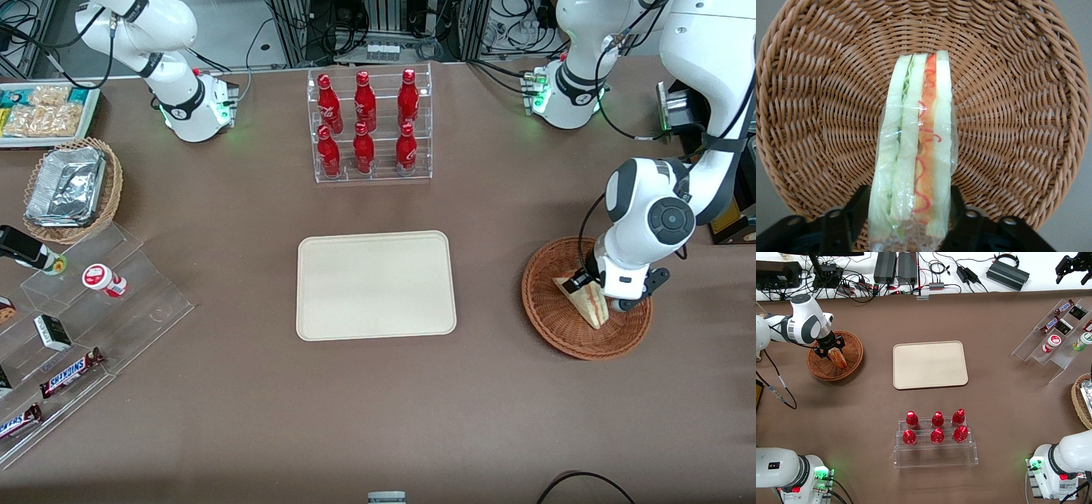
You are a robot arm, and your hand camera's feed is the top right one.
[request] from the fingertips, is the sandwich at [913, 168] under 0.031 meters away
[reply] No
